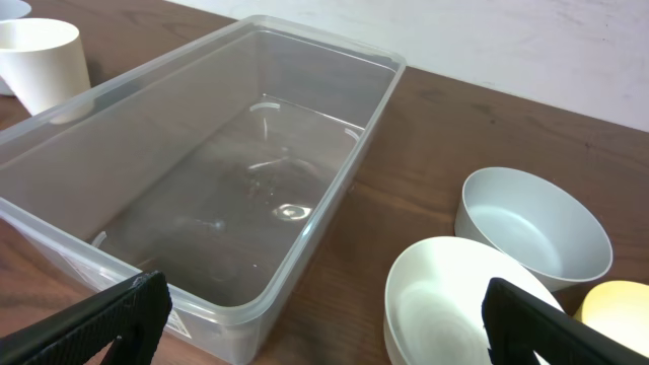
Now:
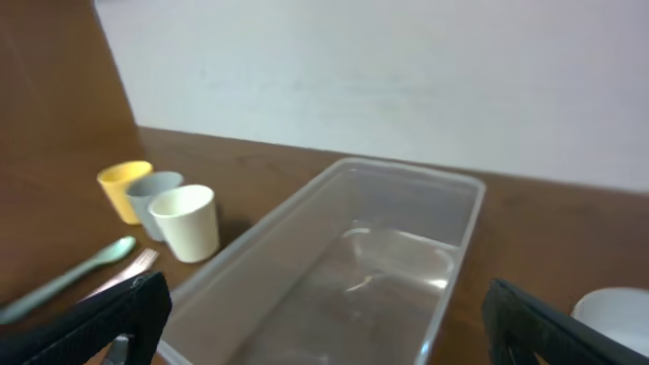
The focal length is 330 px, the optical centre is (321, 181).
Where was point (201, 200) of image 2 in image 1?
[59, 38]
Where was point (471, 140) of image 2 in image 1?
[396, 28]
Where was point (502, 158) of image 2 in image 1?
[422, 53]
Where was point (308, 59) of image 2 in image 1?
out of view
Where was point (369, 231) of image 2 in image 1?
[280, 107]
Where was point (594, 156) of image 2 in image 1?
[502, 61]
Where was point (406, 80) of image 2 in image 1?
out of view
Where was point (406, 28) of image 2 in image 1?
out of view
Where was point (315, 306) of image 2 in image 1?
[212, 176]
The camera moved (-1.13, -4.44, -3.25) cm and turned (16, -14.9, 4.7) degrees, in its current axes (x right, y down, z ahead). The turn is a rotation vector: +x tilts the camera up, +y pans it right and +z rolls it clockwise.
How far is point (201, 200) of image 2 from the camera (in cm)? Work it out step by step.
Same point in image 1: (59, 38)
Lens distortion: small
With the camera's turn undone = (59, 38) rotated by (-16, 14.9, -4.7) degrees = (183, 165)
Shift in y = 165 - 200 = -35 px
Pixels from centre = 165 - 181 = -16 px
Depth = (focal length * move down - pixels from centre * move ahead) / shift = (330 * (-4.44) - (-16) * (-3.25)) / (-35) = (-1465.2 - 52) / (-35) = -1517.2 / (-35) = 43.3 cm
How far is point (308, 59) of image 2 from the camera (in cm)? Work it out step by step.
Same point in image 1: out of view, so can't triangulate
Depth ~ 66.4 cm
